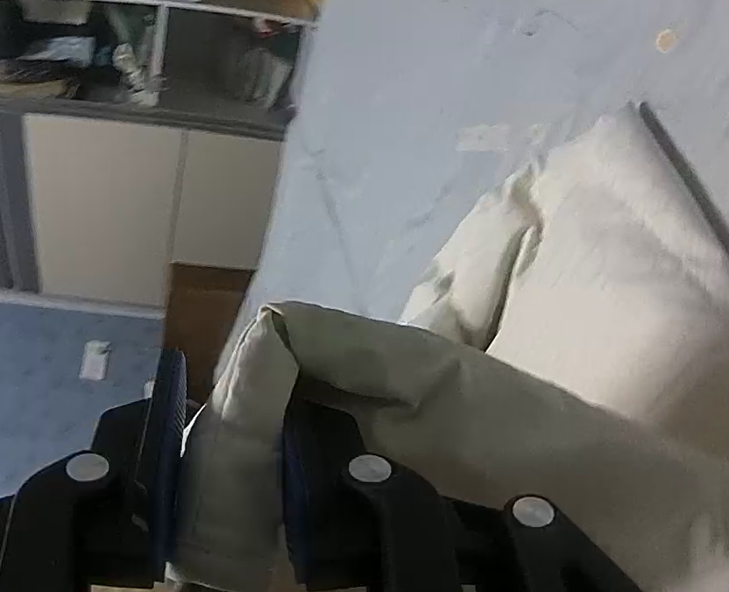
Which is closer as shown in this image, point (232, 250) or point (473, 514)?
point (473, 514)

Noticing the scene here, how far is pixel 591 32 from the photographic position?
276mm

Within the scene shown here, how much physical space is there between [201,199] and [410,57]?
1.30 meters

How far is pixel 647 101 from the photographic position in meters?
0.24

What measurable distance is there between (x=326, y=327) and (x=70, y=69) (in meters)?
1.67

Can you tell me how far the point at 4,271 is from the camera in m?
1.74

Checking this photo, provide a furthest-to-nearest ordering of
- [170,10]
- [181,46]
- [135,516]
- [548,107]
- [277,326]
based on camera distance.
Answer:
[181,46]
[170,10]
[548,107]
[277,326]
[135,516]

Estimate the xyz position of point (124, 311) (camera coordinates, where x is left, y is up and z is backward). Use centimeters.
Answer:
(95.7, -7.5, -201.5)

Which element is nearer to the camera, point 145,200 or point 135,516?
point 135,516

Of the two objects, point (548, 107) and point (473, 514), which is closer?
point (473, 514)

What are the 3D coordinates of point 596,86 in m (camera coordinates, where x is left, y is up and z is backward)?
(-0.143, 0.115, -0.279)

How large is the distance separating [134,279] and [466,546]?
2.02 metres

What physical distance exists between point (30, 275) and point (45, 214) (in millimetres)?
350

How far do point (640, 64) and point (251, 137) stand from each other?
1.44m

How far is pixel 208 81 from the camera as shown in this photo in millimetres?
1687

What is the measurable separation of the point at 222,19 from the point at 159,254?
2.852ft

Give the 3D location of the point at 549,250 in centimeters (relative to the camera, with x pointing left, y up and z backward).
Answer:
(-10.3, 2.2, -28.3)

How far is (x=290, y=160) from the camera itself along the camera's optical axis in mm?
964

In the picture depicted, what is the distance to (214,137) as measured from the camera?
150.9 cm

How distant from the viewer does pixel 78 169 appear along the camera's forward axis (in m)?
1.48

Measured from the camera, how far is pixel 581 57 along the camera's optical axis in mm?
288

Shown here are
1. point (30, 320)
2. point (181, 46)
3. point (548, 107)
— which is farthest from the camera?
point (30, 320)

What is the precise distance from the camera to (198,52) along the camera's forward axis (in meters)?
1.63
